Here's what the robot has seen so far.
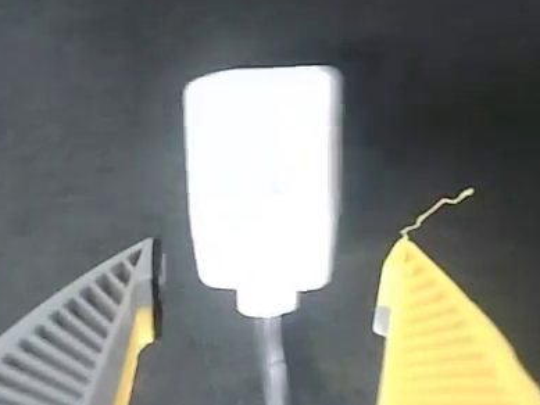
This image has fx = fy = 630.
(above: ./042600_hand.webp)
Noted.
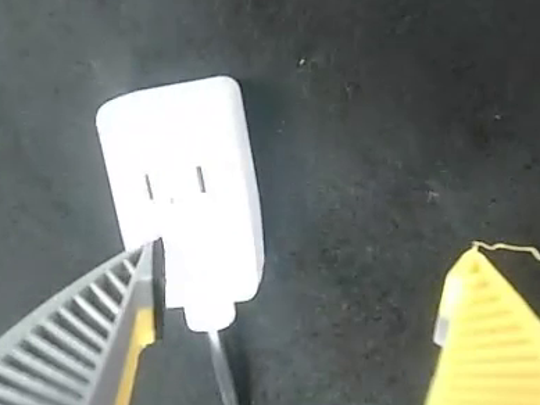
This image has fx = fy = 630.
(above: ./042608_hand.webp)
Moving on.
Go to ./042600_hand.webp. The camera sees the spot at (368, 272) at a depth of 0.18 m.
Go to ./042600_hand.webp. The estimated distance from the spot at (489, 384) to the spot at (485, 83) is 0.09 m.
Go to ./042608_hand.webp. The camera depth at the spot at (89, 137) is 0.19 m.
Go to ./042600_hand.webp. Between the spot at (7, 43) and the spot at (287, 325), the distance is 0.13 m.
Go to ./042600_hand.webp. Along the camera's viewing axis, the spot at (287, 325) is 0.19 m out.
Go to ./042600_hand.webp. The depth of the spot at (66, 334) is 0.10 m.
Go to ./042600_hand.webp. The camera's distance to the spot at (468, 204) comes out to 0.16 m.
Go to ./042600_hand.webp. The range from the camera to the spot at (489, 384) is 0.09 m.
